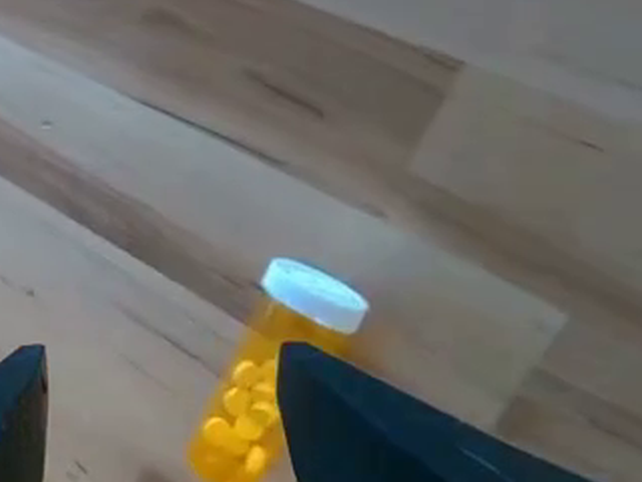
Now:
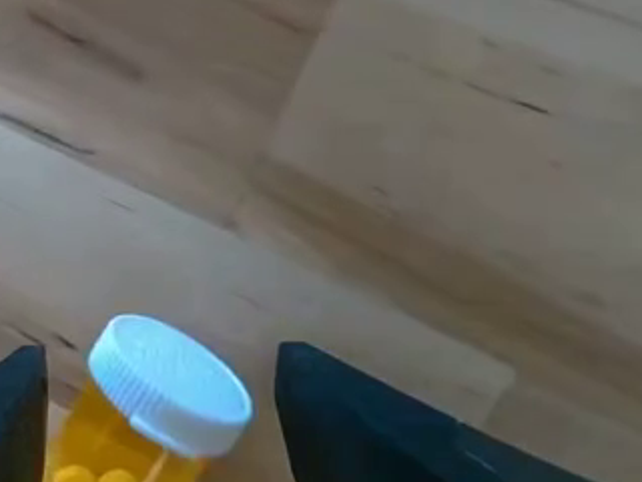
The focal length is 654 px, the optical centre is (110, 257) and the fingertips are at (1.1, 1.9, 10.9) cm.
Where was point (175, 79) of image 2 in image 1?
[346, 119]
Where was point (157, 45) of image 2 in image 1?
[335, 97]
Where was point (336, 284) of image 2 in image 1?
[446, 252]
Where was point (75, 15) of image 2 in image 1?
[279, 75]
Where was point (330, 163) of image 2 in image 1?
[449, 176]
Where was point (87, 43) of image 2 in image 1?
[286, 93]
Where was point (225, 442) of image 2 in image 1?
[354, 325]
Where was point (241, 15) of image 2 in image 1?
[394, 80]
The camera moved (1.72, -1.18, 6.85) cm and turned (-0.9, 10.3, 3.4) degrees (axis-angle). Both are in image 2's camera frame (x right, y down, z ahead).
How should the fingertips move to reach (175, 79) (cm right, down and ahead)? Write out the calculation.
Same point in image 1: (346, 119)
Lens distortion: small
With the camera's turn undone = (346, 119) rotated by (0.9, -10.3, -3.4) degrees = (212, 105)
Parallax in x = 212 - 175 = 37 px
Pixels from centre = 212 - 110 = 102 px
Depth = (focal length * move right - pixels from centre * move ahead) / parallax = (654 * 1.72 - 102 * 6.85) / 37 = (1124.88 - 698.7) / 37 = 426.18 / 37 = 11.5 cm
Right of the camera = (x - centre x) * depth / focal length = (175 - 110) * 11.5 / 654 = 1.1 cm
Down from the camera = (y - centre y) * depth / focal length = (79 - 257) * 11.5 / 654 = -3.1 cm
From the fingertips = (right, down, depth) - fingertips = (1.1, -3.1, 11.5) - (1.1, 1.9, 10.9) = (0.0, -5.0, 0.6) cm
Between the fingers? no
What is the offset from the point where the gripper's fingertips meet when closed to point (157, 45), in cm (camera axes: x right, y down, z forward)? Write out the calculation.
Same point in image 1: (335, 97)
Lens distortion: small
With the camera's turn undone = (335, 97) rotated by (0.9, -10.3, -3.4) degrees = (201, 84)
Parallax in x = 201 - 157 = 44 px
Pixels from centre = 201 - 110 = 91 px
Depth = (focal length * move right - pixels from centre * move ahead) / parallax = (654 * 1.72 - 91 * 6.85) / 44 = (1124.88 - 623.35) / 44 = 501.53 / 44 = 11.4 cm
Right of the camera = (x - centre x) * depth / focal length = (157 - 110) * 11.4 / 654 = 0.8 cm
Down from the camera = (y - centre y) * depth / focal length = (45 - 257) * 11.4 / 654 = -3.7 cm
From the fingertips = (right, down, depth) - fingertips = (0.8, -3.7, 11.4) - (1.1, 1.9, 10.9) = (-0.3, -5.6, 0.5) cm
Between the fingers? no
